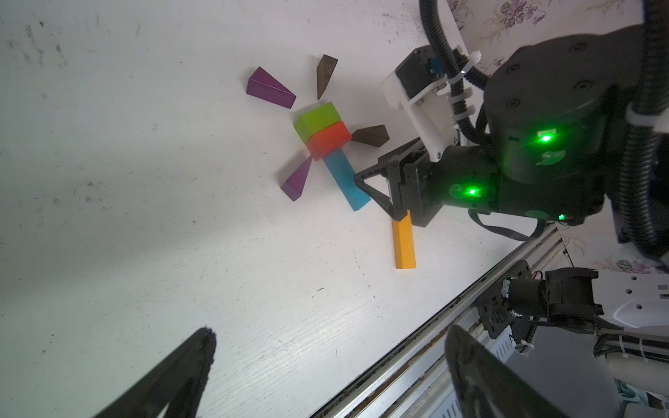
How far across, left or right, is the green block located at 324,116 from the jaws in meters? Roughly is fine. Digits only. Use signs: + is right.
-0.01
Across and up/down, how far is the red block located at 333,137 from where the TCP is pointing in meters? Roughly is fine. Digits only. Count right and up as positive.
(0.00, 0.02)
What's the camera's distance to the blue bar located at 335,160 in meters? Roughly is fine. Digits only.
0.35
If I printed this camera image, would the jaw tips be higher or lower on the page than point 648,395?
Higher
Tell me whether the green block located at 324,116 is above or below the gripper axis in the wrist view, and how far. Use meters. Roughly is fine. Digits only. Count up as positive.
0.04
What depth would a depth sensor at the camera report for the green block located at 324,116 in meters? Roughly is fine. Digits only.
0.34
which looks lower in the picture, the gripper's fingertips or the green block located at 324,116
The gripper's fingertips
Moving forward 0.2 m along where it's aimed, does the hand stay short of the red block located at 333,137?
Yes
